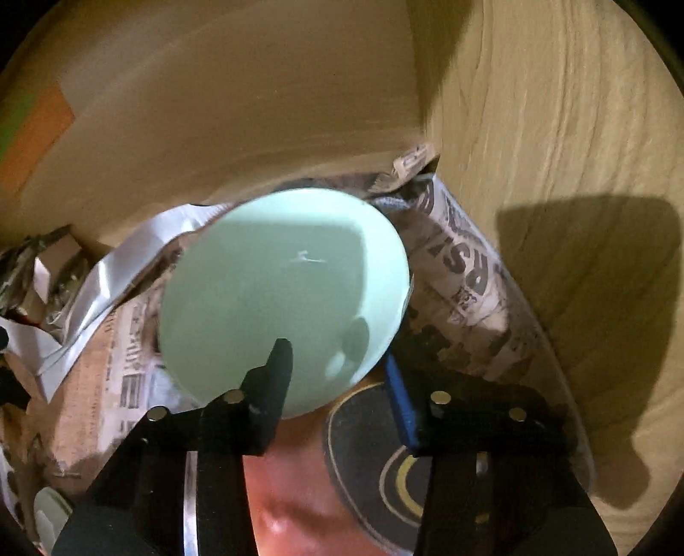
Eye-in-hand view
**Question:** The spot at (461, 320) — depth?
**Answer:** 14.7 cm.

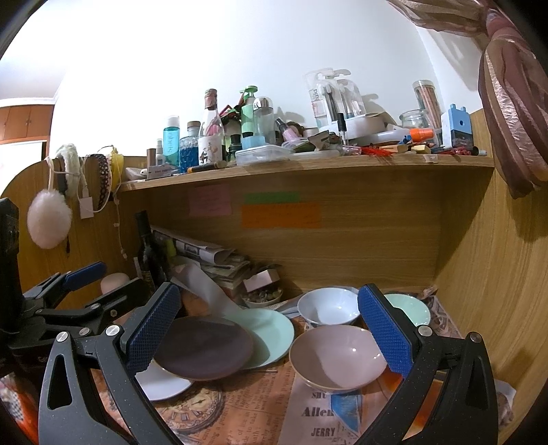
**Question:** The spot at (264, 52) — depth?
**Answer:** 44.4 cm.

